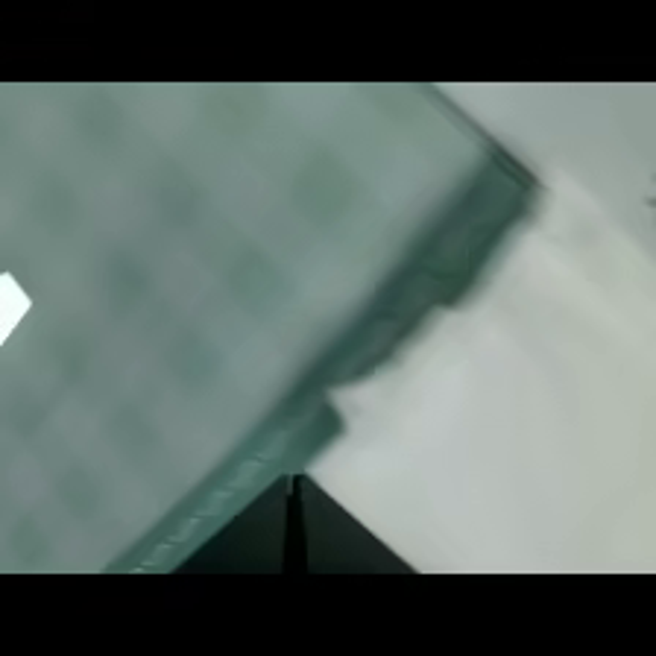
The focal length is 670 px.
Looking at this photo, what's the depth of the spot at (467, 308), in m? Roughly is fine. 0.40 metres
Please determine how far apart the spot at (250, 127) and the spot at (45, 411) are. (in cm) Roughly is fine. 28 centimetres
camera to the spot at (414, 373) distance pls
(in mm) 416 millimetres
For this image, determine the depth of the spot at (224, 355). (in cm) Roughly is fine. 47 centimetres
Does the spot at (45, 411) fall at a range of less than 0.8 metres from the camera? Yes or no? Yes
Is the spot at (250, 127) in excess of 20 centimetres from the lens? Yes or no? Yes
